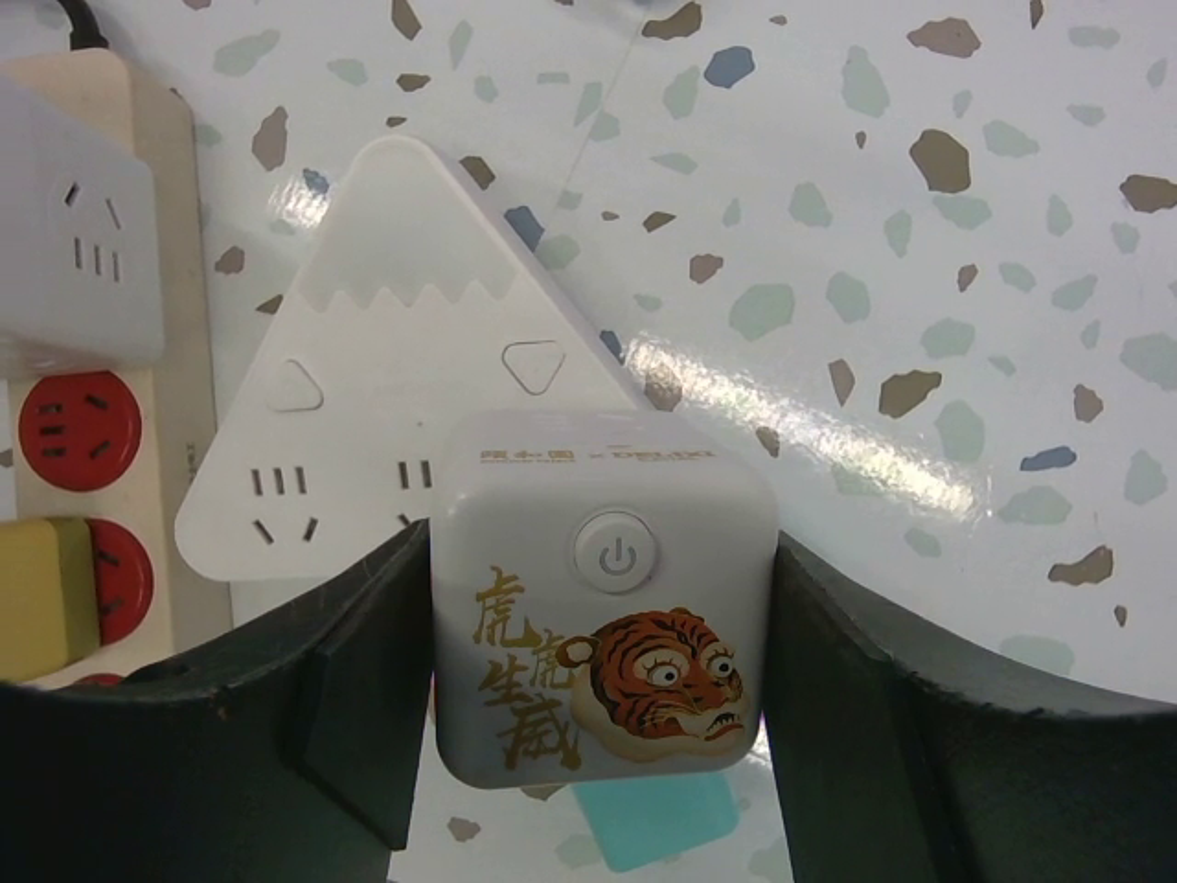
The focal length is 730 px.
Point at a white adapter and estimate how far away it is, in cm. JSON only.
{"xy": [602, 543], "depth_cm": 11.1}
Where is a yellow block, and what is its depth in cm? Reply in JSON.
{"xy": [46, 556], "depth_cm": 18.5}
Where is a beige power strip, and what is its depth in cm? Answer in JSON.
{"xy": [92, 83], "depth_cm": 20.9}
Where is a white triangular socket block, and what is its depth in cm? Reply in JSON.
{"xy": [418, 321], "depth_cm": 18.7}
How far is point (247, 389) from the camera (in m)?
0.19
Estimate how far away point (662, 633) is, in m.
0.12
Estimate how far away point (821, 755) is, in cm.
9.6
